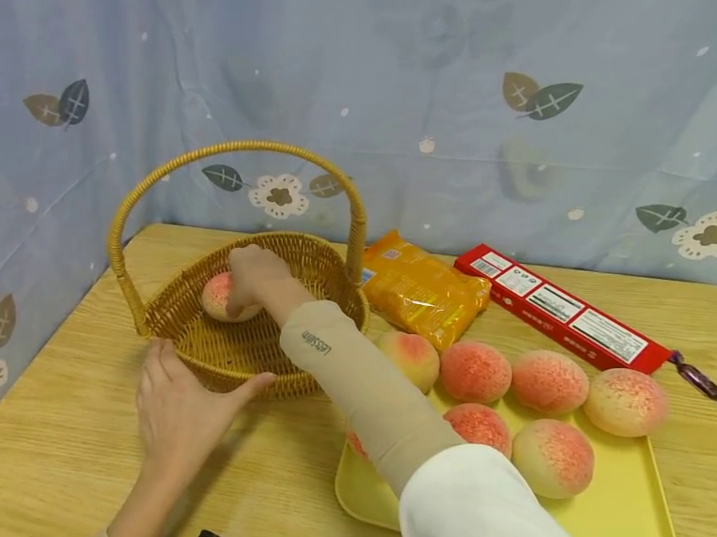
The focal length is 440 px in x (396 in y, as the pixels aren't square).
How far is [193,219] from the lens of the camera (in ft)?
2.376

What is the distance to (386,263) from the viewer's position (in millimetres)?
626

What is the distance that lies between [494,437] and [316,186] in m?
0.439

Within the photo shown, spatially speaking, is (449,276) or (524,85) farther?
(449,276)

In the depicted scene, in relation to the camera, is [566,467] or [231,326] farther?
[231,326]

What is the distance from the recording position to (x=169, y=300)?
1.700 ft

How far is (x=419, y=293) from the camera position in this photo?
58.2cm

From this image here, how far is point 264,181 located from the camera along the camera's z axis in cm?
65.2

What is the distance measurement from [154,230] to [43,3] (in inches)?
14.25

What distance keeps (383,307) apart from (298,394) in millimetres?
170

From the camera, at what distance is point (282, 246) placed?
0.607 meters

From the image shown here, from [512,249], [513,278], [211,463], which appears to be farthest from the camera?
[512,249]

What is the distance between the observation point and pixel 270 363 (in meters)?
0.529

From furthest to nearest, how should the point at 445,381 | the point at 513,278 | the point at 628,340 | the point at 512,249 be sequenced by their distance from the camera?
the point at 512,249 > the point at 513,278 > the point at 628,340 > the point at 445,381

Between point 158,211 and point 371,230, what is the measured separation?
14.10 inches

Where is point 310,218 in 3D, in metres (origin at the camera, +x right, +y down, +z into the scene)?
(-0.078, -0.089, 0.703)

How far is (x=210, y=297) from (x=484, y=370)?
1.067ft

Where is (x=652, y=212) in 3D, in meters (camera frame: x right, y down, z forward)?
(0.394, -0.083, 0.619)

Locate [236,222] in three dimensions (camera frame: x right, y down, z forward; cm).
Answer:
(-20.3, -8.6, 71.7)

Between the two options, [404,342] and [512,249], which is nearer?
[404,342]

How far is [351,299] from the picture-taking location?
0.538m

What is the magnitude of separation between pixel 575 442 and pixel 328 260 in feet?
1.166

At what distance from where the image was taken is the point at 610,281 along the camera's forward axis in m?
0.690
